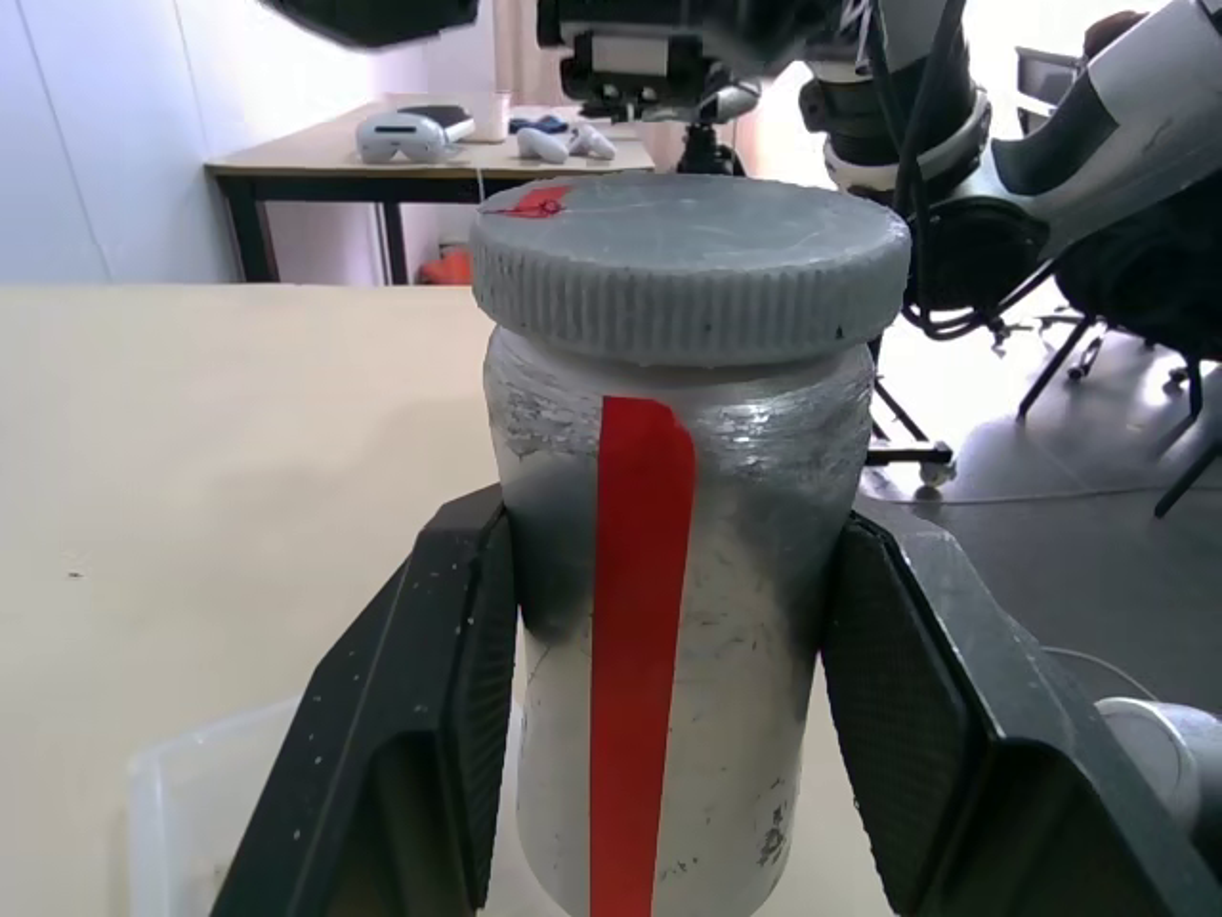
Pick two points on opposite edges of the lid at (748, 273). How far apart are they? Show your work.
Actual span ≈ 4.2 cm
Edge pixels: (471, 262), (904, 280)
Span in the image = √((904 - 471)² + (280 - 262)²) = 433 px
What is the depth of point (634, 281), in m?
0.063
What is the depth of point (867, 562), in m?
0.078
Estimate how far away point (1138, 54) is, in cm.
33.4
